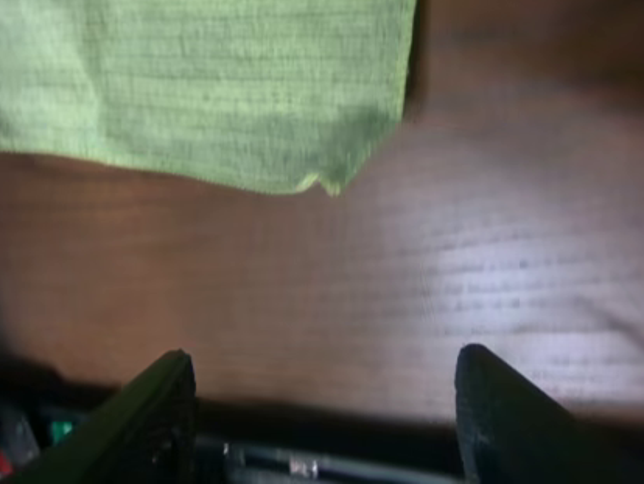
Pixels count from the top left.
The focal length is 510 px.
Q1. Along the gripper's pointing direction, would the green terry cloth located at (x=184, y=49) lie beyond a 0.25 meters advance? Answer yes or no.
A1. No

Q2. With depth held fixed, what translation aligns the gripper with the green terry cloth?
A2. Left: 0.054 meters, up: 0.043 meters

